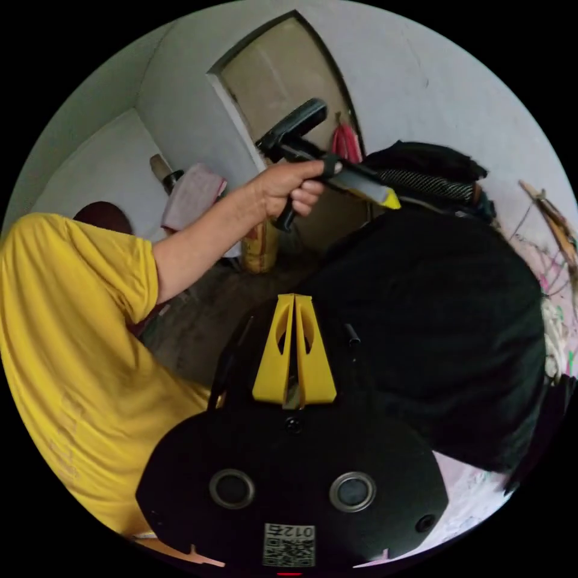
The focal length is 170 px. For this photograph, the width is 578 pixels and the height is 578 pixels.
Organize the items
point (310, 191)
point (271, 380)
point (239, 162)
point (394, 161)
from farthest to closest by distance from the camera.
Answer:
1. point (239, 162)
2. point (394, 161)
3. point (310, 191)
4. point (271, 380)

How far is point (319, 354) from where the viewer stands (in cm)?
7.4

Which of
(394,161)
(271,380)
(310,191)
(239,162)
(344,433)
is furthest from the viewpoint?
(239,162)

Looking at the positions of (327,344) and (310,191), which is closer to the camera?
(327,344)

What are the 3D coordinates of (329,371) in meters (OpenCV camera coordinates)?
(0.017, 0.033, 0.067)

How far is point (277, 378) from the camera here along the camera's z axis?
0.064m

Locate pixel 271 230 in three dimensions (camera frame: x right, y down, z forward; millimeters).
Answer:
(-164, -557, 1401)

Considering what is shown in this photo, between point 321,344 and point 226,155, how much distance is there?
1.716 metres

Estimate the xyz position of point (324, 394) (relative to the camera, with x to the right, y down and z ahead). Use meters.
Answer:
(0.013, 0.039, 0.058)

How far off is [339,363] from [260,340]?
3.9 cm

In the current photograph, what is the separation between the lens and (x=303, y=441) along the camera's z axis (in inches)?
1.53

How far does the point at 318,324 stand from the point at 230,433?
0.066 metres

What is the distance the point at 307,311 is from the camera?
10.1cm

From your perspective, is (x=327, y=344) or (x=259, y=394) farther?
(x=327, y=344)

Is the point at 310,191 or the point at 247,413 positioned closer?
the point at 247,413

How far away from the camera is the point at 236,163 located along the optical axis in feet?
3.806

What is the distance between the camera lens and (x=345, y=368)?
67 millimetres

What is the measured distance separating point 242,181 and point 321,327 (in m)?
1.660

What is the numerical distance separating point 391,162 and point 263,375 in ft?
2.098

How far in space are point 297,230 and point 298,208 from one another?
139.1 centimetres

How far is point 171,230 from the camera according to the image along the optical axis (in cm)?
95.9

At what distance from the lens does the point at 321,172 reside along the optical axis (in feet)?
0.665

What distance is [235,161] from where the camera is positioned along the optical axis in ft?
3.750
